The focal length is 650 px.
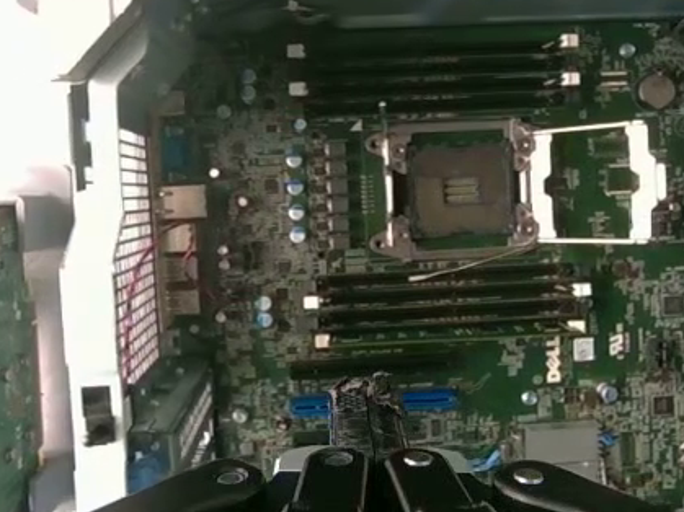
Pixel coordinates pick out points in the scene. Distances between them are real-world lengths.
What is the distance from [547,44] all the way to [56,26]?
256 millimetres

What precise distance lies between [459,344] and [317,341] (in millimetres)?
83

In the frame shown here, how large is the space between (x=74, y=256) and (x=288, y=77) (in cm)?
17.4

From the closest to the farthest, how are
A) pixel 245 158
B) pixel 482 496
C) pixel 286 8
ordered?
1. pixel 482 496
2. pixel 286 8
3. pixel 245 158

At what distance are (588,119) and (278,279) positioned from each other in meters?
0.197

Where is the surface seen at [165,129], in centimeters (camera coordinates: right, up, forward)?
(-9.5, 6.8, 34.3)

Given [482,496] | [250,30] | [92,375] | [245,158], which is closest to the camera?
[482,496]

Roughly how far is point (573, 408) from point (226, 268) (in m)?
0.214

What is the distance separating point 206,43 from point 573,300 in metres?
0.249

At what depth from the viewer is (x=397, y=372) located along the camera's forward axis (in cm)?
36.7

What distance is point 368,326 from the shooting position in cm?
35.9

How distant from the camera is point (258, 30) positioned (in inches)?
13.07

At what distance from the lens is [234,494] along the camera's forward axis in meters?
0.097

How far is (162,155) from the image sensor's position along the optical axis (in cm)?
33.8

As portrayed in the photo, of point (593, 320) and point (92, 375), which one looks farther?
point (593, 320)

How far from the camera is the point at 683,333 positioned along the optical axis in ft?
1.227

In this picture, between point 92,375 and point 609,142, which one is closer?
point 92,375

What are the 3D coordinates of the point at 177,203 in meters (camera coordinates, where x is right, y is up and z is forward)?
(-0.084, 0.027, 0.325)

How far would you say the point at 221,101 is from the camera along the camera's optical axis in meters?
0.350

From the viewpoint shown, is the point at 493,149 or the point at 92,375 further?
the point at 493,149

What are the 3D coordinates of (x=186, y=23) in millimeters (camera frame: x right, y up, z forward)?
(-69, 103, 278)

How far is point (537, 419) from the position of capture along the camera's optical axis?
1.230 ft

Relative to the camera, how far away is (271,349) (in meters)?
0.365
